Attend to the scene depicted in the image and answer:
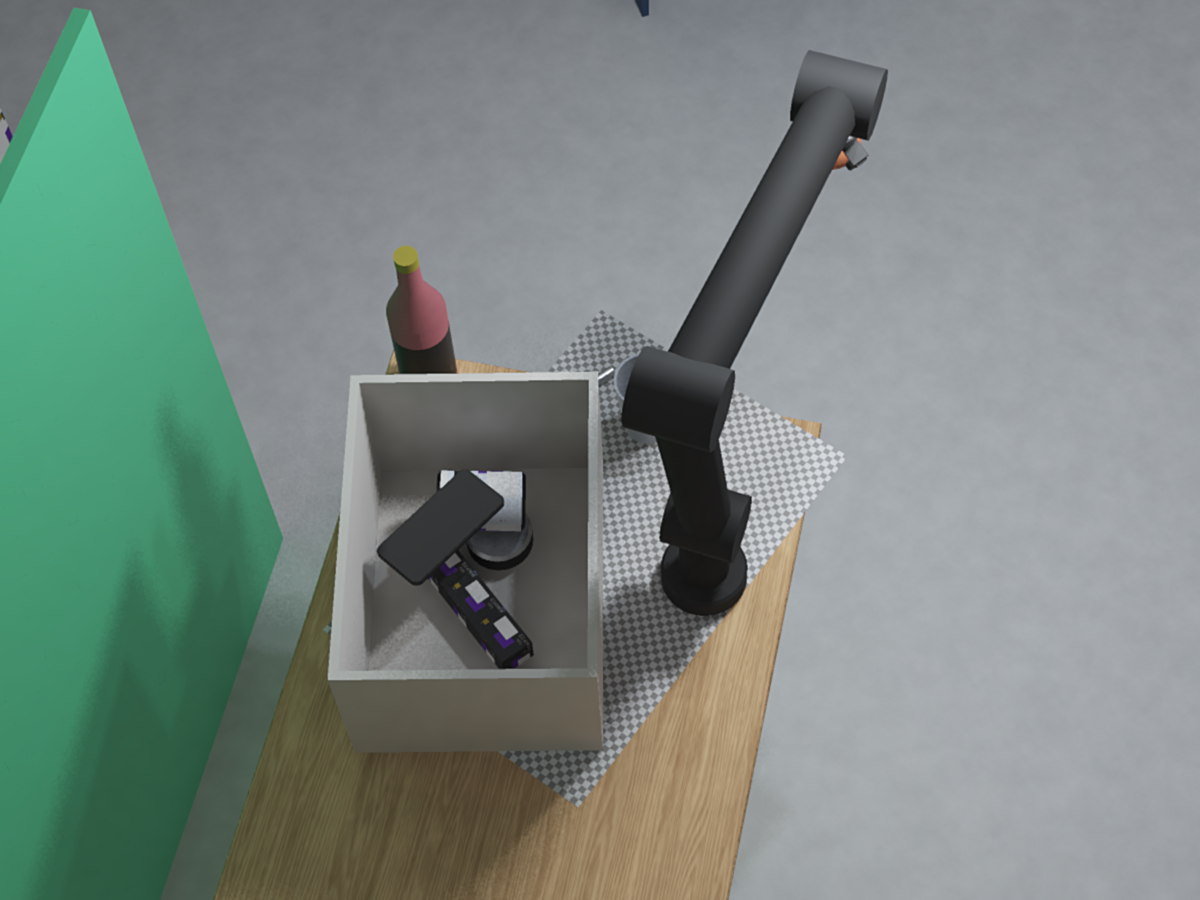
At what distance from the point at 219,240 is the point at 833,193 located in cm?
113.3

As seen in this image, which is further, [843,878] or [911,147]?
[911,147]

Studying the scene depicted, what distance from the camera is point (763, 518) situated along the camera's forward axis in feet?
8.34

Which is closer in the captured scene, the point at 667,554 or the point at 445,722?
the point at 445,722

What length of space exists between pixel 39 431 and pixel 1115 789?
5.676 ft

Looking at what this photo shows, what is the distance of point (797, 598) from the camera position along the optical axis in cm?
325.0

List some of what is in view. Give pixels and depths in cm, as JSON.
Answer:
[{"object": "bottle", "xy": [418, 321], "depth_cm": 246.6}]

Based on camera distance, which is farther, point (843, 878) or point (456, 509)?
point (843, 878)

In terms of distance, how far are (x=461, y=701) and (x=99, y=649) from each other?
60.0cm

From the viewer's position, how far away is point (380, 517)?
8.387 ft

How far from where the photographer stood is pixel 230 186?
3.71 m

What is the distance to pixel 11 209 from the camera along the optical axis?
6.948 feet

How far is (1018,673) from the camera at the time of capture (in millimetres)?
3172

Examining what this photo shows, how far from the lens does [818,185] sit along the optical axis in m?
2.12

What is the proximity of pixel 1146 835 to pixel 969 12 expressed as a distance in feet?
5.48

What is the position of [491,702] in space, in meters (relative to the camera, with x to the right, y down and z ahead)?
(-0.124, 0.288, 2.264)

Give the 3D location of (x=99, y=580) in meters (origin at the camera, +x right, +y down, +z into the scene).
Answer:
(-0.644, 0.168, 2.554)

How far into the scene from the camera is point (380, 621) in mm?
2483
